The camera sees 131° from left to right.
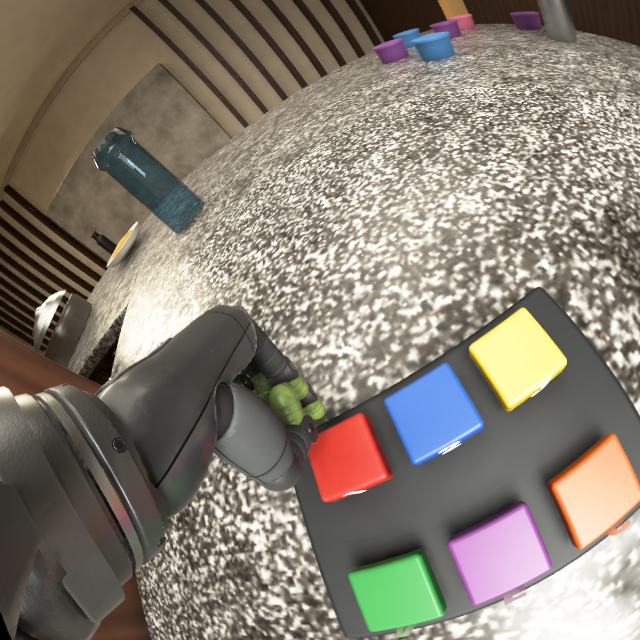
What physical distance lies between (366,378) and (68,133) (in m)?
4.576

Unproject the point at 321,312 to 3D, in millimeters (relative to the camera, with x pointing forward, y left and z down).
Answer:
(255, -1, -7)

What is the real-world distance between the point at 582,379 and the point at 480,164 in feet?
0.798

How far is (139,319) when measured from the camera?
54.3cm

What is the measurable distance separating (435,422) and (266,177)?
0.554m

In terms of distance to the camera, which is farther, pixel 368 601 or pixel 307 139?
pixel 307 139

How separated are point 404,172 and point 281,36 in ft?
12.613

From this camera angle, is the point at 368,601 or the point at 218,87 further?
the point at 218,87

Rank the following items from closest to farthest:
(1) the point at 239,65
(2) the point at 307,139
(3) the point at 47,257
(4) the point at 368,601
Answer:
(4) the point at 368,601 → (2) the point at 307,139 → (1) the point at 239,65 → (3) the point at 47,257

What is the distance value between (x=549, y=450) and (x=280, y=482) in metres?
0.139

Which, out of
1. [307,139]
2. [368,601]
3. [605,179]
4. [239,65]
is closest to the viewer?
[368,601]

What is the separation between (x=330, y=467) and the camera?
0.150 m

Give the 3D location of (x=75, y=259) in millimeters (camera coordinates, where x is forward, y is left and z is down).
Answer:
(3267, 3969, -982)

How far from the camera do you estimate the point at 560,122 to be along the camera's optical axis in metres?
0.198

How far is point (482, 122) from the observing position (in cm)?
27.0

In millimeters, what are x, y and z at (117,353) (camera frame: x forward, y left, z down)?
(542, 479, 79)

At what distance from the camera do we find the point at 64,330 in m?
1.043

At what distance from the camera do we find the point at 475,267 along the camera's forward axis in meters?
0.193

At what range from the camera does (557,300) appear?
14.4 cm

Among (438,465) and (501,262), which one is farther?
(501,262)

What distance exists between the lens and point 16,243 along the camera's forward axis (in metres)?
2.559

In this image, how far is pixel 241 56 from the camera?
2253mm

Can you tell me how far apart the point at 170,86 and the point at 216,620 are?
4001 mm
